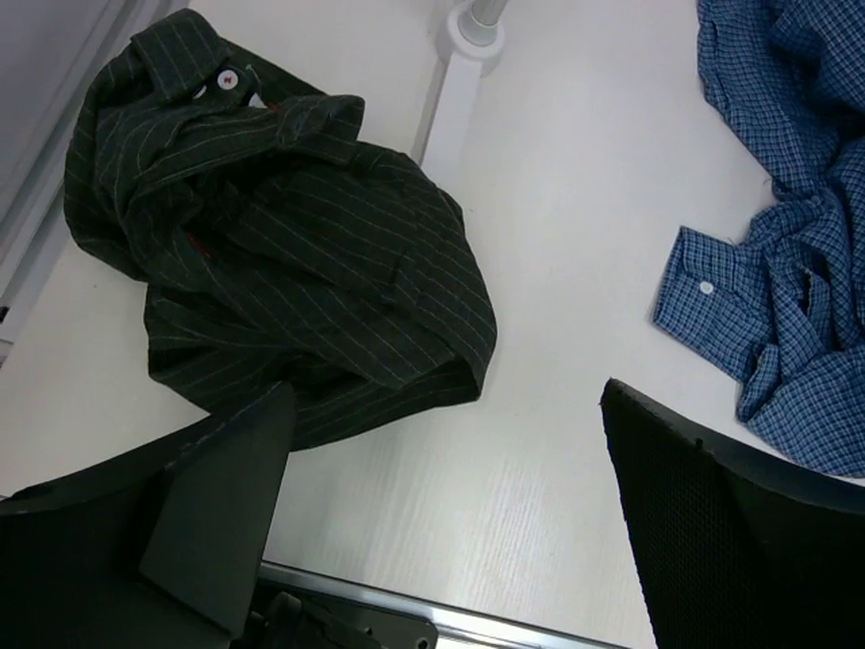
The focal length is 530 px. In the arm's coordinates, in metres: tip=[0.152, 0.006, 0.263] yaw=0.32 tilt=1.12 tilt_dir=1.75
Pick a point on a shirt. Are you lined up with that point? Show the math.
Shirt: pixel (299, 253)
Going straight down, the gripper lands at: (352, 426)
Offset right in the picture ≈ -0.043 m
Offset up in the picture ≈ 0.094 m
Picture right, in the arm's axes = (cos(yaw), sin(yaw)) = (cos(0.32), sin(0.32)) = (0.949, 0.315)
Picture up, in the arm's axes = (-sin(yaw), cos(yaw)) = (-0.315, 0.949)
Move = offset right × picture right + offset up × picture up = -0.043 × (0.949, 0.315) + 0.094 × (-0.315, 0.949) = (-0.070, 0.076) m
Goal = tip + move = (0.152, 0.006) + (-0.070, 0.076) = (0.082, 0.082) m
Length of the move = √((-0.070)² + 0.076²) = 0.103 m
Lined up (within 0.02 m)? 0.103 ≥ 0.02, so no
